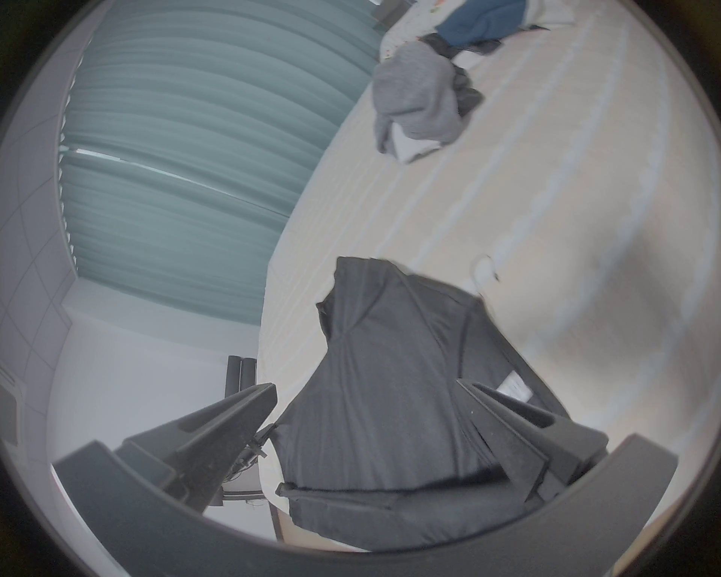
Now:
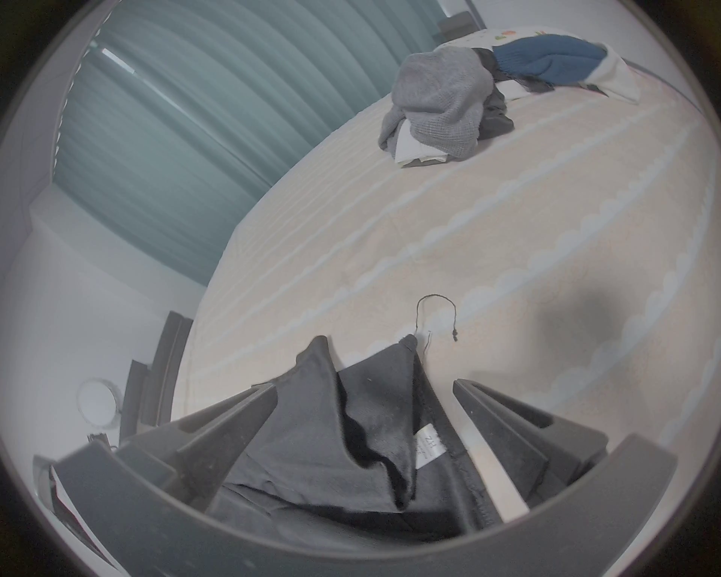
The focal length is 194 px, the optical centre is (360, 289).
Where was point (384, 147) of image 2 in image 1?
[383, 150]
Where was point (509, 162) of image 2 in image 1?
[492, 130]
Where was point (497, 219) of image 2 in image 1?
[498, 182]
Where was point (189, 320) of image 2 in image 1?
[250, 359]
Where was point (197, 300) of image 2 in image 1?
[255, 338]
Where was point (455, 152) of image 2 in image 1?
[446, 138]
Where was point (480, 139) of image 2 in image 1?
[461, 118]
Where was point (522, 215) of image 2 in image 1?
[516, 172]
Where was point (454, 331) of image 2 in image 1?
[495, 275]
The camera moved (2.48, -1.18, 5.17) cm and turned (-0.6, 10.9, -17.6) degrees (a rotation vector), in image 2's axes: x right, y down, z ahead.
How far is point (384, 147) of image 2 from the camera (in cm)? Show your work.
Same point in image 1: (383, 150)
Lens distortion: too large to triangulate
Depth ≈ 32.7 cm
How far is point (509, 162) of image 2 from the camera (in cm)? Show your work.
Same point in image 1: (492, 130)
Lens distortion: too large to triangulate
Depth ≈ 15.5 cm
